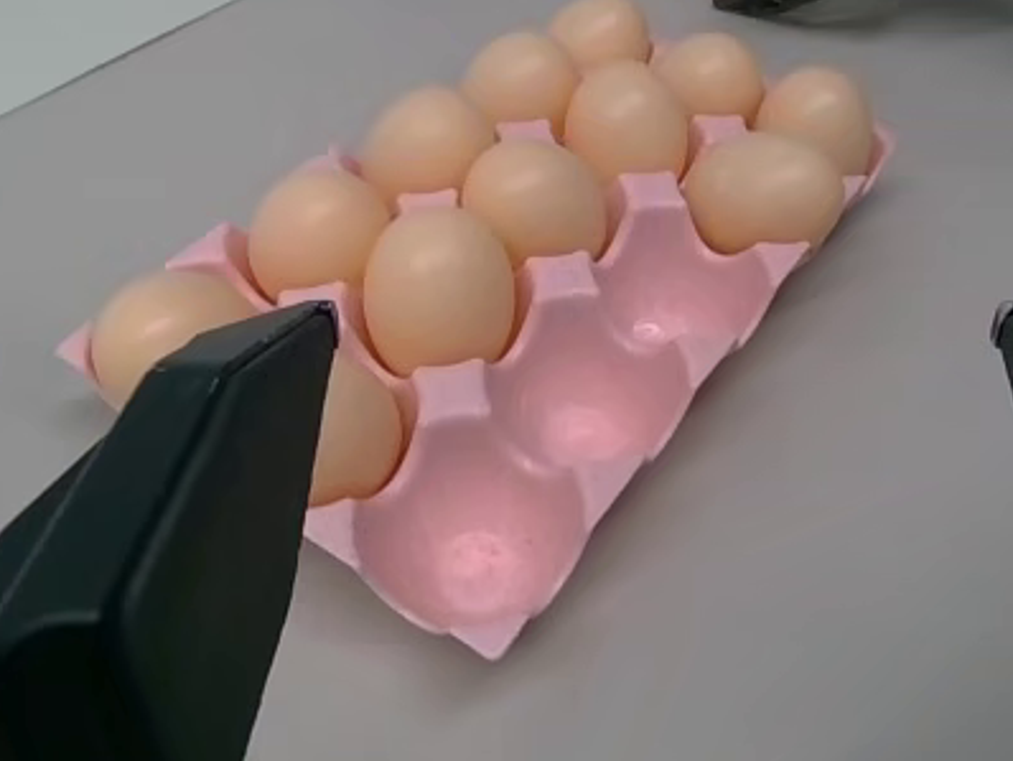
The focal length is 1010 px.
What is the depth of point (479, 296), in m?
0.24
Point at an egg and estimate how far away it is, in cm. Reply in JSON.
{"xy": [439, 283], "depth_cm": 23.9}
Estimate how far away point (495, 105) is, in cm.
31.2
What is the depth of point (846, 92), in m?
0.32
